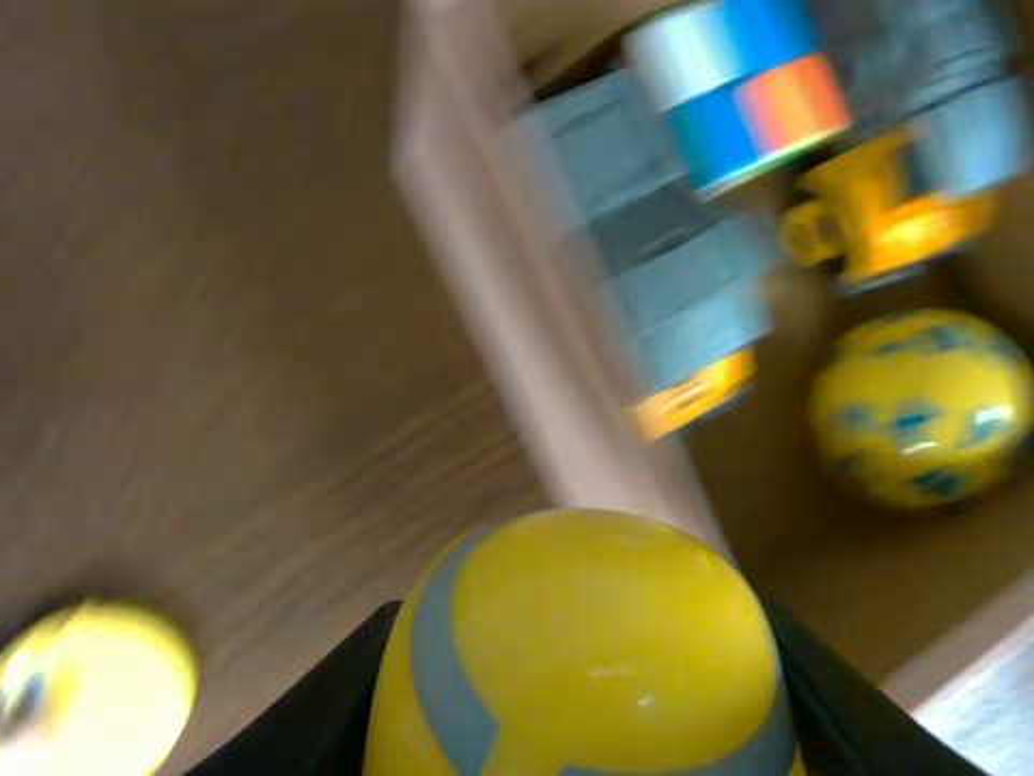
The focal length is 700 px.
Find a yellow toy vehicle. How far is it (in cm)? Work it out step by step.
Position in the image: (875, 223)
Opposite edges: (856, 147), (911, 267)
Size in the image = √((911 - 856)² + (267 - 147)²) = 132 px
Real size ≈ 4.5 cm
Depth = focal length × real size / size in the image = 700 × 4.5 / 132 = 23.9 cm
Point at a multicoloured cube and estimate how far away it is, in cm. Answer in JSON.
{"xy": [727, 61], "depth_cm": 20.6}
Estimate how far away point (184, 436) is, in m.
0.207
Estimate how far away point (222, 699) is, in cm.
20.6
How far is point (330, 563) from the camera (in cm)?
21.7
